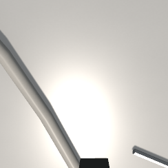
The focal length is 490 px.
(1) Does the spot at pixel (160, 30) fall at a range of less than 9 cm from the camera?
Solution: no
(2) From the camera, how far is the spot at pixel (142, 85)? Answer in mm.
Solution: 240
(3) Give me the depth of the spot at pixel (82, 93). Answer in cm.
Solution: 24.0
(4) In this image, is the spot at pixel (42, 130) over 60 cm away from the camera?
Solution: no
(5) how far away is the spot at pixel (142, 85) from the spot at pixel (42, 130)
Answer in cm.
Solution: 5.6
